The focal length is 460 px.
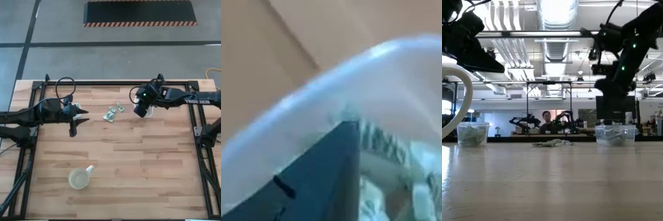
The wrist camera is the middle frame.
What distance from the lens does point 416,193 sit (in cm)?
19.0

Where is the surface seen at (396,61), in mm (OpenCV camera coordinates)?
(30, -23, 209)

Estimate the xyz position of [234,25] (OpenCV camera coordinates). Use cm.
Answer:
(-4.1, -3.7, 20.0)

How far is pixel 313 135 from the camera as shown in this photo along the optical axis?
19.5cm

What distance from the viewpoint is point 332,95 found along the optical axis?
0.20 metres

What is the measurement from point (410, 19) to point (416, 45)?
1.3 cm

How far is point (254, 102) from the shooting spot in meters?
0.20

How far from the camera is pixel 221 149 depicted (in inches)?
7.53

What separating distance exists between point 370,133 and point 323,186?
11.9cm

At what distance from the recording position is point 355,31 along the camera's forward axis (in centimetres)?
20.8

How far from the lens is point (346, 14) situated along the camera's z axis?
0.21m

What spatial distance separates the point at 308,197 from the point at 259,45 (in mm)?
139

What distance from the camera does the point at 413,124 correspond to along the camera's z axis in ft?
0.67

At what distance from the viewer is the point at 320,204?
0.224ft

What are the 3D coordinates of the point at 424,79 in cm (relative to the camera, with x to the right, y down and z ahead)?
(4.3, -1.4, 20.9)
